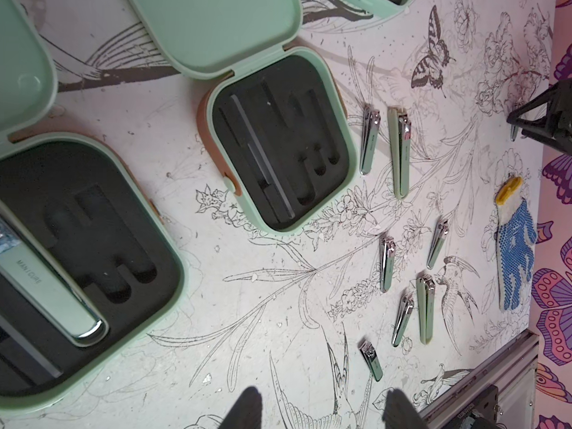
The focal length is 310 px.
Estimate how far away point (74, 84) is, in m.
0.16
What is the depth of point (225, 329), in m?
0.23
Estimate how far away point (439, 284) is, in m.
0.40
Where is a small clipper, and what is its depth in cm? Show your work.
Pixel: (424, 281)
Opposite edges: (425, 274), (425, 343)
Size in pixels = 343 - 274 = 69 px
Actual size ≈ 8.6 cm
Distance from the camera = focal length × actual size / size in pixels = 310 × 8.6 / 69 = 38.6 cm
